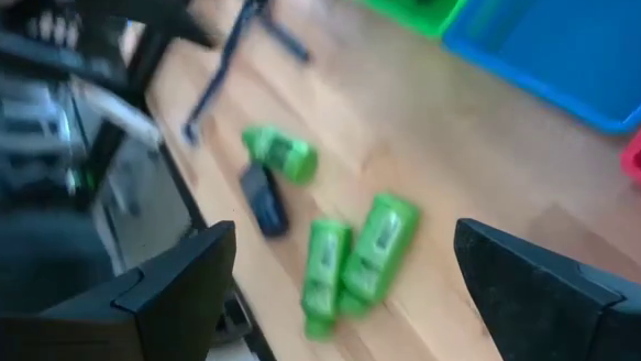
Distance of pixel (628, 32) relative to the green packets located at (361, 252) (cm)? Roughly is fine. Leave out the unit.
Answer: 22
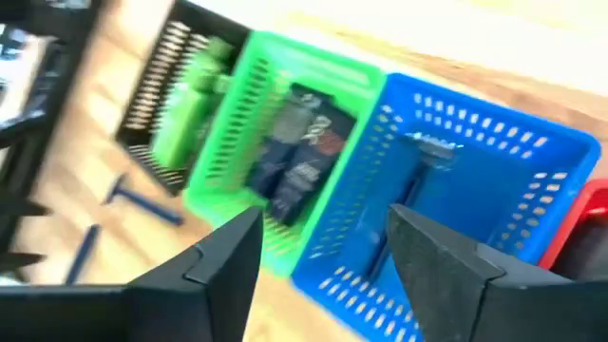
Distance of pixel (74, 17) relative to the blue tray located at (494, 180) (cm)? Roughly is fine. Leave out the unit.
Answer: 53
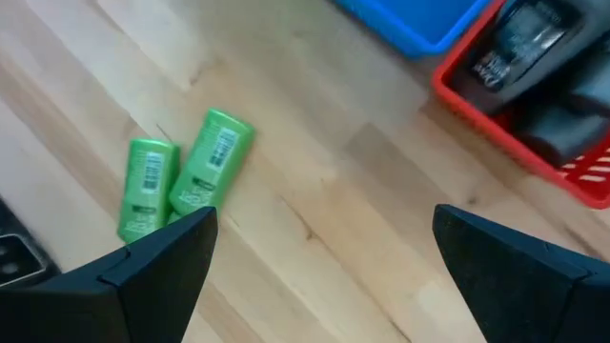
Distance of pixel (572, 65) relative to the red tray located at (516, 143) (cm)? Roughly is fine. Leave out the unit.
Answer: 5
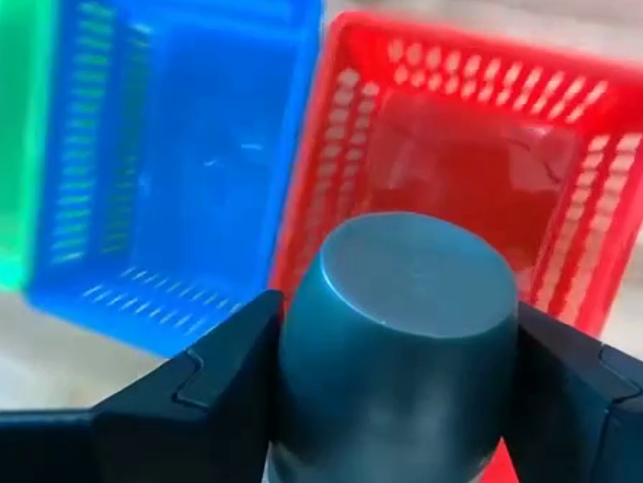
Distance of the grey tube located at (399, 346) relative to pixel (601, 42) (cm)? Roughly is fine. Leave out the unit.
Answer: 18
